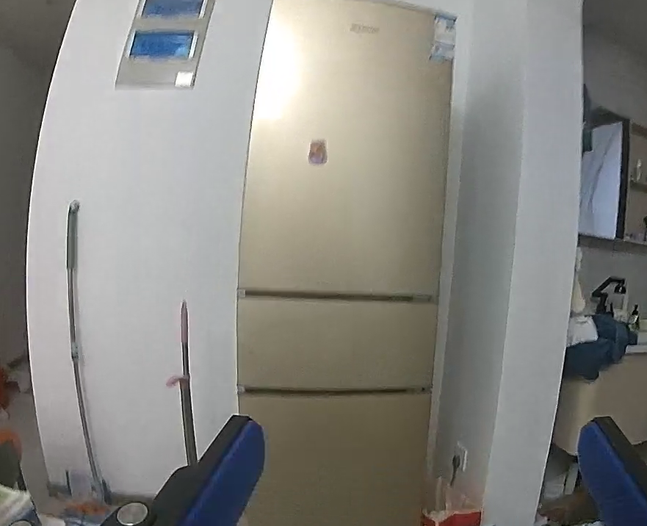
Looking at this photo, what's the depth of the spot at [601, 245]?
about 5.8 feet
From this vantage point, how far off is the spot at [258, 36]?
about 5.2 feet
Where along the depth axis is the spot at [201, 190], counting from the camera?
about 5.2 feet
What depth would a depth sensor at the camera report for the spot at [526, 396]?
about 4.3 feet
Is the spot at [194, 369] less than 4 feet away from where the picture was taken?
no
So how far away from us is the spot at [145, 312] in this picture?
about 5.2 feet
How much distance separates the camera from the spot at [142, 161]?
about 5.1 feet
